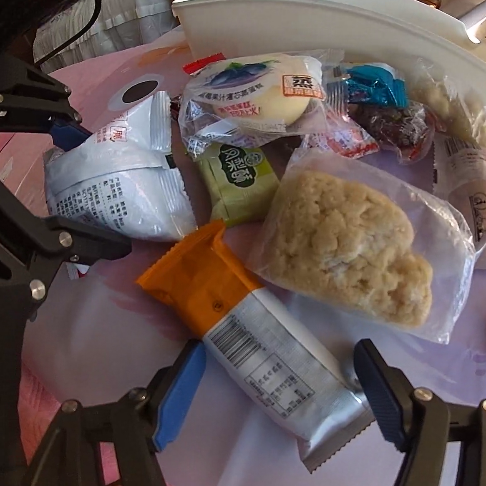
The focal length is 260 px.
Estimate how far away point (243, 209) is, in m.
0.127
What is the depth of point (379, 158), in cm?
15.0
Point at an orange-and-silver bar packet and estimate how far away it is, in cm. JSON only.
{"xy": [253, 339], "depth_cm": 10.4}
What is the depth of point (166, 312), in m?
0.125
